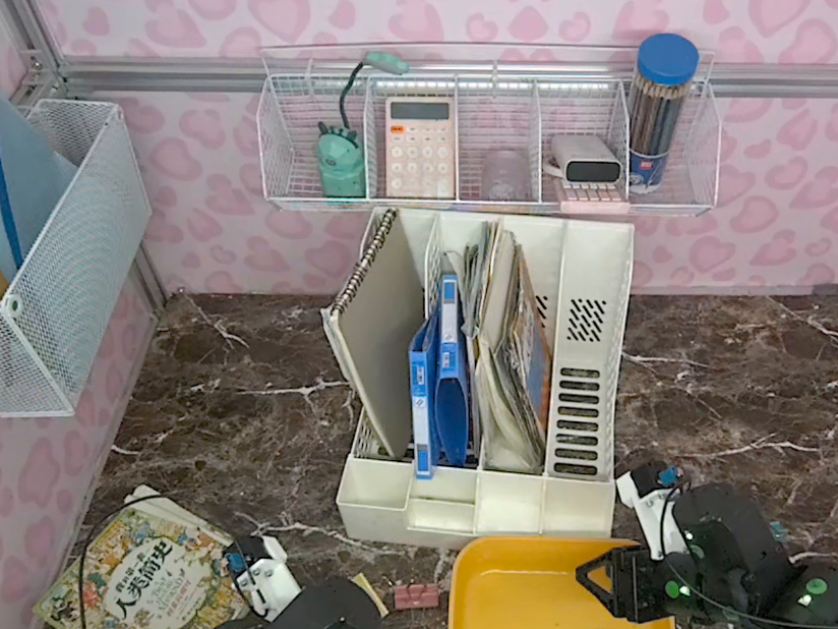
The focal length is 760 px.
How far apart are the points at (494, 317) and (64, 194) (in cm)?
47.6
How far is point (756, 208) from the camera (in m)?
1.153
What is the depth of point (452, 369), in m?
0.844
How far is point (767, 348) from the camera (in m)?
1.162
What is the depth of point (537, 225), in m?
0.946
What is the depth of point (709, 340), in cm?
117.6
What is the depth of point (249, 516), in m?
0.983
